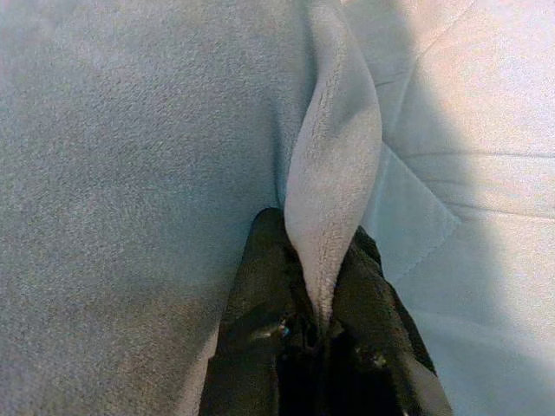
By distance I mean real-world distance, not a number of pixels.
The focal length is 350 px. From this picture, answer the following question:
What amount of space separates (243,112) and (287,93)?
13mm

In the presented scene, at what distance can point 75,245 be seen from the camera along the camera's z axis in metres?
0.07

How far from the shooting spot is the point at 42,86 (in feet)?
0.27

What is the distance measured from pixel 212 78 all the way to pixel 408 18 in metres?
0.15

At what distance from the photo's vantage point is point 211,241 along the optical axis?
3.26 inches

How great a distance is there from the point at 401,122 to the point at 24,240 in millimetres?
144

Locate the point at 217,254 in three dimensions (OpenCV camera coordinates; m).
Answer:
(-0.014, 0.012, 0.083)

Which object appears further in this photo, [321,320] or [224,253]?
[224,253]

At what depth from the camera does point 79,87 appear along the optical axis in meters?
0.08

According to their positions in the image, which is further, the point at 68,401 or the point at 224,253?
the point at 224,253

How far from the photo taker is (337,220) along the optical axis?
0.231 ft

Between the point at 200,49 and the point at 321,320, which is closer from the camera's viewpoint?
the point at 321,320

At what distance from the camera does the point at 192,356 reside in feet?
0.24

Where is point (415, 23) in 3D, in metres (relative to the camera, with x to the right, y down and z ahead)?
(0.073, -0.096, 0.185)

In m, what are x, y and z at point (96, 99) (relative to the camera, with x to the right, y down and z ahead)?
(-0.042, -0.024, 0.080)

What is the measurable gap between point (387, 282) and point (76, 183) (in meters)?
0.07

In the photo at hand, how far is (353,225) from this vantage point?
71 mm

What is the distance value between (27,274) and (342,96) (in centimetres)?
7.9

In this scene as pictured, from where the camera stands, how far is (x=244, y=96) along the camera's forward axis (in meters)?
0.09

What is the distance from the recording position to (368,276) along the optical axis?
0.07 m
